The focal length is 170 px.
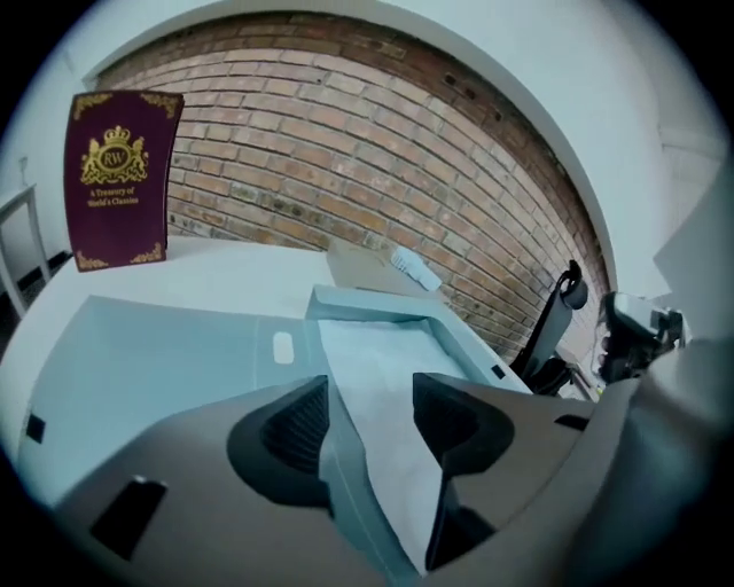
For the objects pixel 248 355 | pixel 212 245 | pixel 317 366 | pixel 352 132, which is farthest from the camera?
pixel 352 132

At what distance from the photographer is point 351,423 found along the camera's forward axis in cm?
13.0

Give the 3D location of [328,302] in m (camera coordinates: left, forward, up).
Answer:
(0.040, 0.173, -0.010)

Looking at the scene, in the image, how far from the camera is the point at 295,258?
32.8 cm

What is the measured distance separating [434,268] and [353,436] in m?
0.582

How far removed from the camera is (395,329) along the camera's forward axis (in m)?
0.262

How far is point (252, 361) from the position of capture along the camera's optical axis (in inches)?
5.34

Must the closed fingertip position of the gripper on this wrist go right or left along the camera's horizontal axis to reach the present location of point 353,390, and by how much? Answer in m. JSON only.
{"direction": "left", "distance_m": 0.022}

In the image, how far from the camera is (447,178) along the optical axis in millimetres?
449

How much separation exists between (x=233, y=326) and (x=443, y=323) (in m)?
0.264

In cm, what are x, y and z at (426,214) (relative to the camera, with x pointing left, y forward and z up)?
(-18.4, 50.8, 24.5)

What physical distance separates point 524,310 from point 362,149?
1.034 meters

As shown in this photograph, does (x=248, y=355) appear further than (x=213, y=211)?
No

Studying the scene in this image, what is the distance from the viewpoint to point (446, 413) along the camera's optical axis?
0.058 meters

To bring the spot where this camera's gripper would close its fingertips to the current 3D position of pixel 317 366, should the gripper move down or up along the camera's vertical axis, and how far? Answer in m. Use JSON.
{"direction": "down", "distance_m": 0.022}

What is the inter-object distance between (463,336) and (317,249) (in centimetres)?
49.2

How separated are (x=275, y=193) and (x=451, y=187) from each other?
0.543 metres

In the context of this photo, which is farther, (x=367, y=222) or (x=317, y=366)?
(x=367, y=222)

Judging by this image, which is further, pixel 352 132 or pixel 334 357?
pixel 352 132

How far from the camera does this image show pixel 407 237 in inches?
21.46

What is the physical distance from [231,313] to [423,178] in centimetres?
56.4

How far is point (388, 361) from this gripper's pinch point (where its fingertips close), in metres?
0.108

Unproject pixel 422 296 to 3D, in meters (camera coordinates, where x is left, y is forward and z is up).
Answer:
(-0.103, 0.318, -0.008)

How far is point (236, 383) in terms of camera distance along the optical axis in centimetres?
11.3

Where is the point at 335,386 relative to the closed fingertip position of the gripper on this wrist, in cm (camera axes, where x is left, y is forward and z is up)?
(3.9, 4.4, -3.9)

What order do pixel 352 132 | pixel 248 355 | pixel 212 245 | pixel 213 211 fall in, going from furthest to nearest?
1. pixel 213 211
2. pixel 352 132
3. pixel 212 245
4. pixel 248 355

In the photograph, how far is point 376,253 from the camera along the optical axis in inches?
16.03
